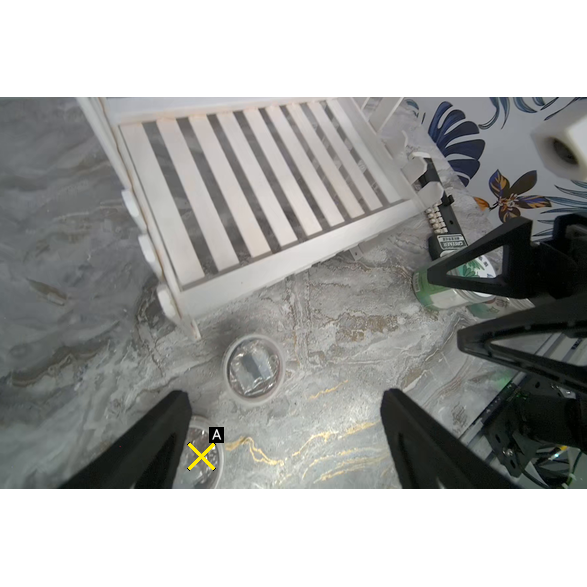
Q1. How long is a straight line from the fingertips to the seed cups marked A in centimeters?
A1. 17.1

